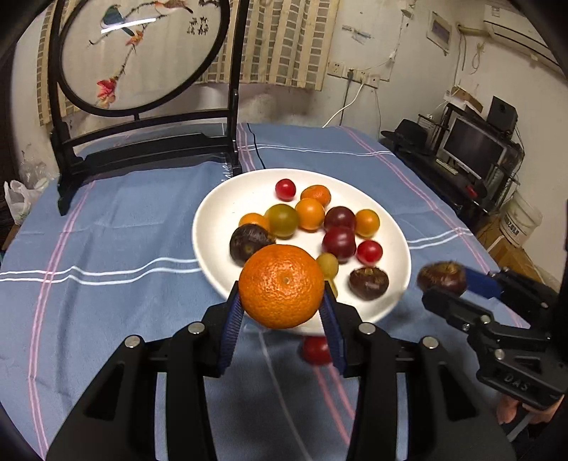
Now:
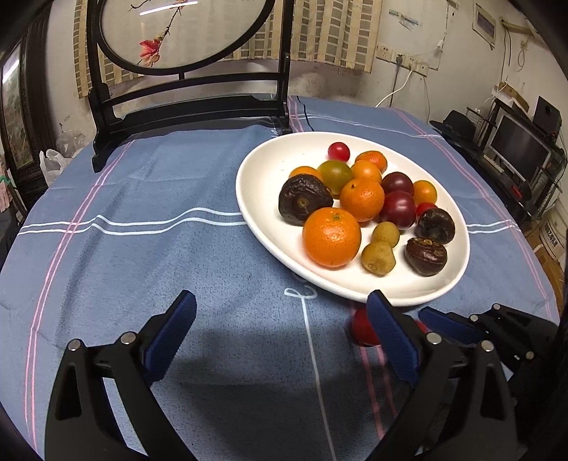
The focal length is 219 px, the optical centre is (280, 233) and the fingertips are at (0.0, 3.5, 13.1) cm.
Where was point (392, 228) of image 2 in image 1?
[333, 260]
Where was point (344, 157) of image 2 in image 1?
[290, 193]
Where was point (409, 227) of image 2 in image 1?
[351, 257]
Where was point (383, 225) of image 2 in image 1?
[325, 257]
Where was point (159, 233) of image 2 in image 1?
[130, 282]
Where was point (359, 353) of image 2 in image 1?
[314, 372]
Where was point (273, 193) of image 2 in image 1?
[225, 238]
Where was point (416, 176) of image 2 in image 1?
[360, 205]
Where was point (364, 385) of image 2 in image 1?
[322, 397]
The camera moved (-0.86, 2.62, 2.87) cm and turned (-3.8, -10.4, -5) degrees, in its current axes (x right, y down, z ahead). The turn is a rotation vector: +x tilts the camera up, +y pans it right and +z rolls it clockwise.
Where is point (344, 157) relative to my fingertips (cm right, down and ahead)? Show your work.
Match in image 1: (290, 193)
Lens distortion: too large to triangulate
Depth ~ 26.3 cm
Right of the camera ~ 8.3 cm
Down from the camera ~ -9.8 cm
Offset = (right, down, depth) - fingertips = (8.3, -9.8, 26.3) - (0.0, 3.5, 13.1) = (8.3, -13.3, 13.2) cm
Between the fingers? no
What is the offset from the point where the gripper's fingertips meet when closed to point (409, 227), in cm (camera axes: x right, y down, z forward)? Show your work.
Match in image 1: (351, 257)
Lens distortion: too large to triangulate
Depth ~ 18.9 cm
Right of the camera ~ 12.7 cm
Down from the camera ~ -0.6 cm
Offset = (right, down, depth) - fingertips = (12.7, -0.6, 18.9) - (0.0, 3.5, 13.1) = (12.7, -4.1, 5.8) cm
Between the fingers? no
